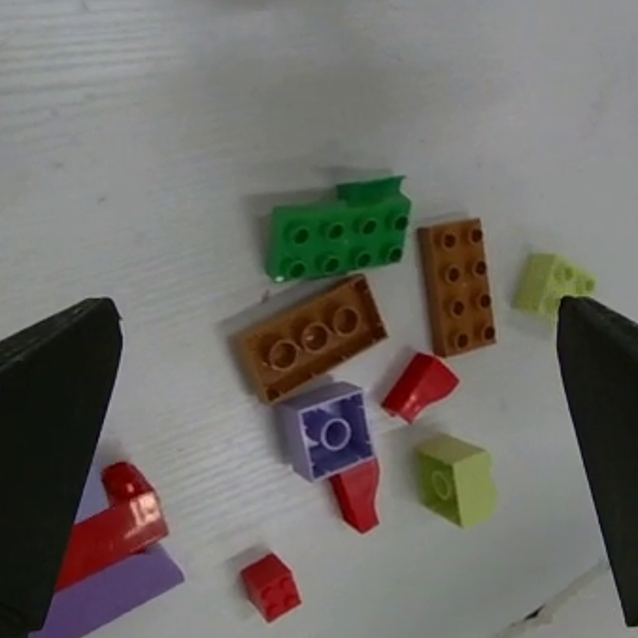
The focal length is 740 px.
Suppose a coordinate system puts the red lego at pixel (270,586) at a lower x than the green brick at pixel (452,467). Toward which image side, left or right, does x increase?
Right
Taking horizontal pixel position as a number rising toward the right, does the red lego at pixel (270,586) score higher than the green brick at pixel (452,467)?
No
